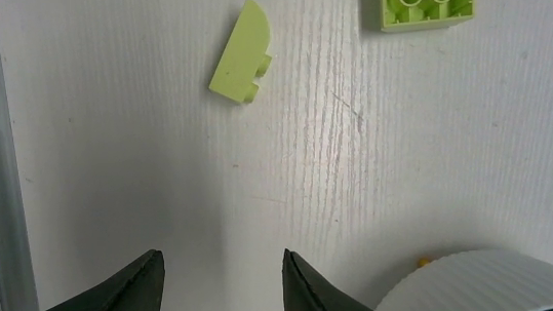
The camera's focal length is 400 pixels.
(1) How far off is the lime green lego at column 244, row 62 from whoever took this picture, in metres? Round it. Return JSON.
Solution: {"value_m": 0.20}
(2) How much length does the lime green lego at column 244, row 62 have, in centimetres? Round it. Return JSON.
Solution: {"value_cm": 4}
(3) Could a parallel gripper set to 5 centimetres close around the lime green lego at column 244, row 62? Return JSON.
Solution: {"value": true}
